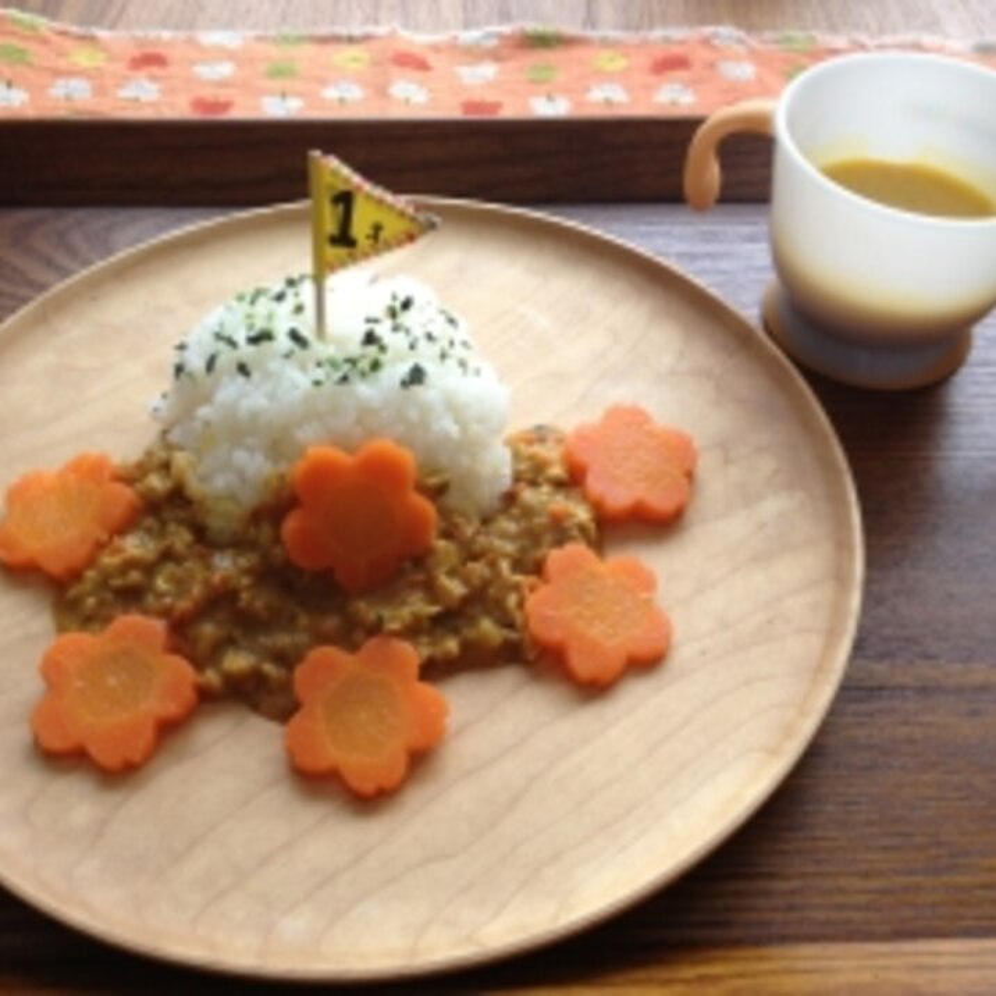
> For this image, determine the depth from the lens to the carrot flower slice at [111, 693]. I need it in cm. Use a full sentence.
The depth of the carrot flower slice at [111, 693] is 56.4 cm.
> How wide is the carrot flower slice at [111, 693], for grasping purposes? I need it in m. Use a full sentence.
The carrot flower slice at [111, 693] is roughly 0.041 m across.
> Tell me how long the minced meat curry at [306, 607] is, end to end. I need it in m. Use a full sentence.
The true length of the minced meat curry at [306, 607], not its pixel size, is 0.143 m.
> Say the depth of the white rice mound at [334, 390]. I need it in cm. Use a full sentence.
In camera coordinates, the white rice mound at [334, 390] has a depth of 60.6 cm.
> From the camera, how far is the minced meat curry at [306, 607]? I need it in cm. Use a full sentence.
The camera is separated from the minced meat curry at [306, 607] by 58.7 cm.
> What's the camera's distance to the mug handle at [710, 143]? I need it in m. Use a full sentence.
Relative to the camera, the mug handle at [710, 143] sits at a depth of 0.659 m.
